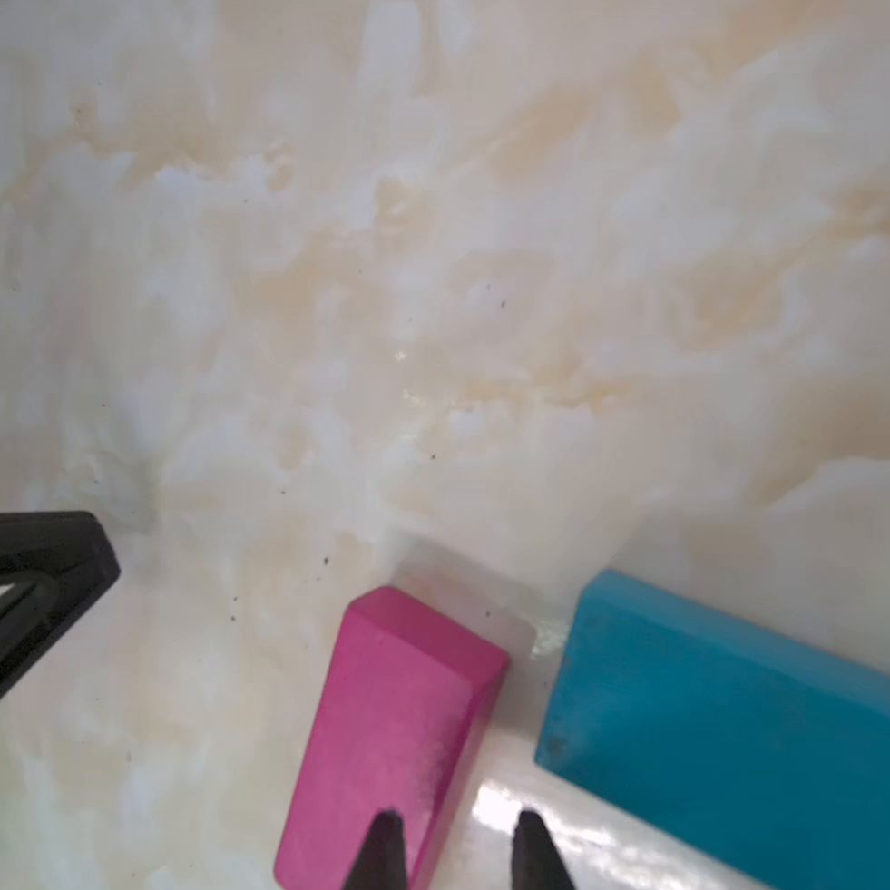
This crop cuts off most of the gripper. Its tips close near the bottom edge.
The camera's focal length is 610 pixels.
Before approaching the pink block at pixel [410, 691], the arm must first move 1.1 centimetres to the left and 1.7 centimetres up.
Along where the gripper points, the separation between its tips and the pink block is 1.6 centimetres.
